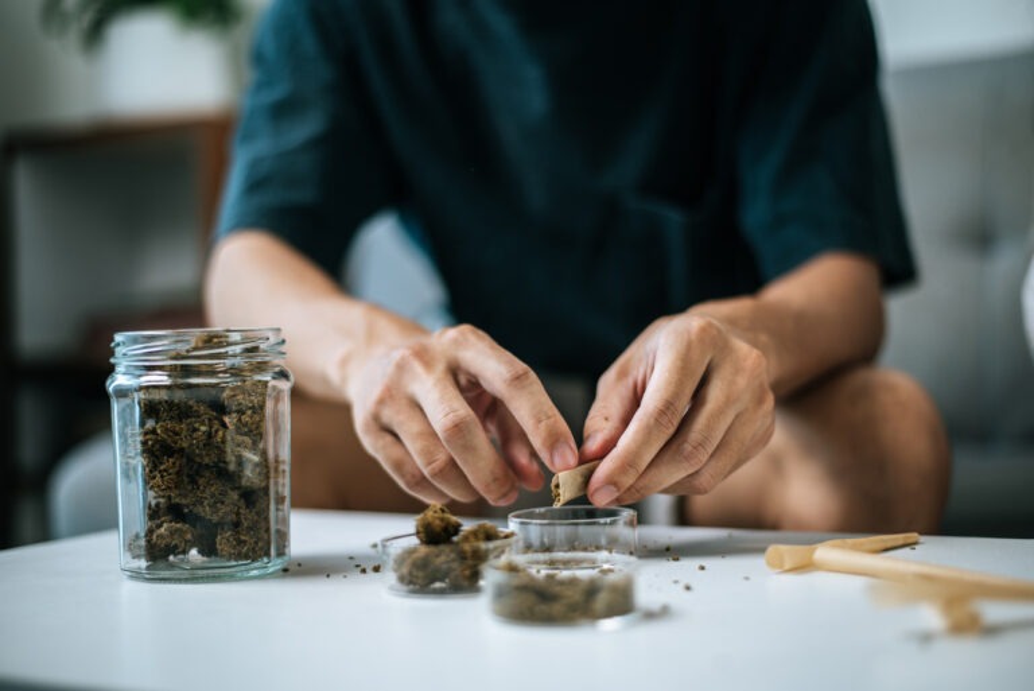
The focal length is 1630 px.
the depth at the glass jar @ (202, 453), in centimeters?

79.8 centimeters

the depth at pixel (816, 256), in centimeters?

116.6 centimeters

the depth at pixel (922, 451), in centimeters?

104.7 centimeters

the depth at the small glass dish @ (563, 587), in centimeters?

71.8 centimeters

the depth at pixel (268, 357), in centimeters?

84.1 centimeters

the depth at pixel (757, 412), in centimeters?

87.8 centimeters

